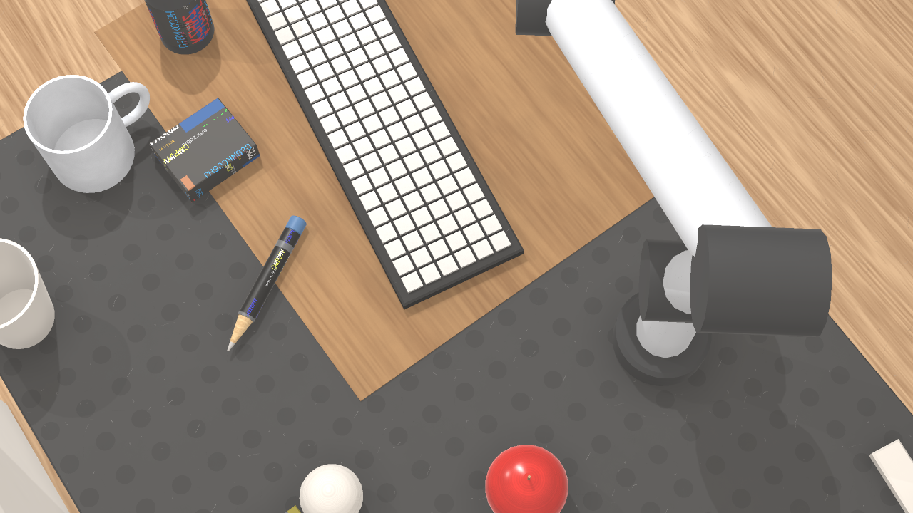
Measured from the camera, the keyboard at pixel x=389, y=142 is 1.3 meters away.
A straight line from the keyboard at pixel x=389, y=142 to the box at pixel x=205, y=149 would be 0.2 meters long.
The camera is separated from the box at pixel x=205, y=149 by 1.3 meters.
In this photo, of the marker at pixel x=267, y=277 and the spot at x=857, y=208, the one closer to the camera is the marker at pixel x=267, y=277.
